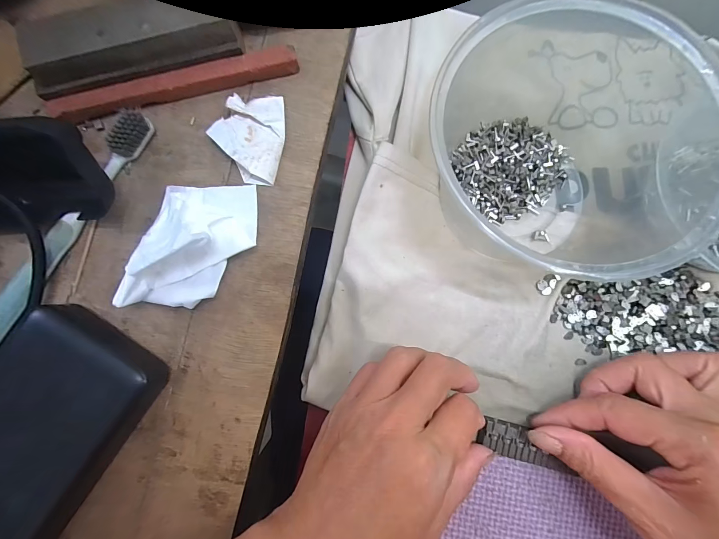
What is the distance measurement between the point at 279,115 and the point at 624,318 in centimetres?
24.7

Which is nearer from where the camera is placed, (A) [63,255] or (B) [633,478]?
(B) [633,478]

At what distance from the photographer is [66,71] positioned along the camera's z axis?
17.3 cm

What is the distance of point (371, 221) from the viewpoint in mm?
204

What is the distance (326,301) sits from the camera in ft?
0.71

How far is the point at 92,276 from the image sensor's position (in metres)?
0.19

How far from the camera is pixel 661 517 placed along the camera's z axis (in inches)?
5.75

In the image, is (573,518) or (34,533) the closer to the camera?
(34,533)

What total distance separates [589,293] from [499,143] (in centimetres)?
11.5

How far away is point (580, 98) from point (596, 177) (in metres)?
0.06

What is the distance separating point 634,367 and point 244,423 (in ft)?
0.73

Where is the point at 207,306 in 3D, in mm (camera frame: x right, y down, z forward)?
(-88, 21, 184)

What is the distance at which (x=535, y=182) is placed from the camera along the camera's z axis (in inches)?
8.73

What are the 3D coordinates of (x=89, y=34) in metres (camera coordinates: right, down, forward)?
(-0.142, -0.124, 0.167)

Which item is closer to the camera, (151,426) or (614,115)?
(151,426)

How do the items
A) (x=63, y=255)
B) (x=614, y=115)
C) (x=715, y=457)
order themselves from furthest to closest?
1. (x=614, y=115)
2. (x=63, y=255)
3. (x=715, y=457)

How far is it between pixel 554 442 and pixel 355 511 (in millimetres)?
116

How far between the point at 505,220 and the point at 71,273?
273 mm

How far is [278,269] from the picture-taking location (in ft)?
0.62

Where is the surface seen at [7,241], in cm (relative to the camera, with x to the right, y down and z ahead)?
(-20.8, -1.6, 18.8)

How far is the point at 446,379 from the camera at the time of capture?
16.5 cm

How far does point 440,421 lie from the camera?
155mm

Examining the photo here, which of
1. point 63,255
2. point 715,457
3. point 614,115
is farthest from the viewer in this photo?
point 614,115
